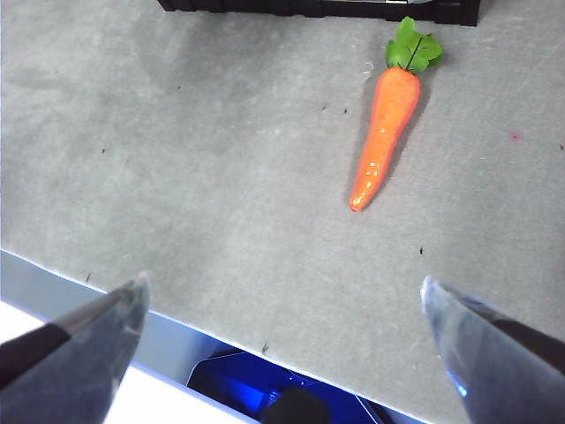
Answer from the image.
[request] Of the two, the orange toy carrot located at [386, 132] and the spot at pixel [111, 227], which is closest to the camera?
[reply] orange toy carrot located at [386, 132]
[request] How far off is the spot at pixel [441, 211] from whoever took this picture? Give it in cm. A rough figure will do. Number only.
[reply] 35
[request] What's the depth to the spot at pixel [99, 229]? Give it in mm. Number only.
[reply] 451
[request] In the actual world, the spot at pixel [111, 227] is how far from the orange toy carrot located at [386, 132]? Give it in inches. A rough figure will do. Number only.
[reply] 12
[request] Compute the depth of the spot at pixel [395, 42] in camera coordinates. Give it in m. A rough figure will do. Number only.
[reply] 0.37
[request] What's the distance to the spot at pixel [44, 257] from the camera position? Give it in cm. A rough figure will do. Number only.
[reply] 46
